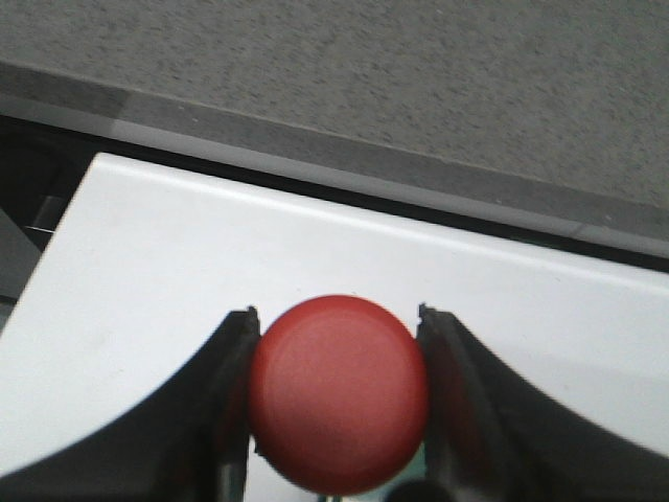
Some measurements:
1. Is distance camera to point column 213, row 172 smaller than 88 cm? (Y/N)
Y.
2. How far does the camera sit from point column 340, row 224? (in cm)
43.7 cm.
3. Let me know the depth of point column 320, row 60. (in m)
0.392 m.
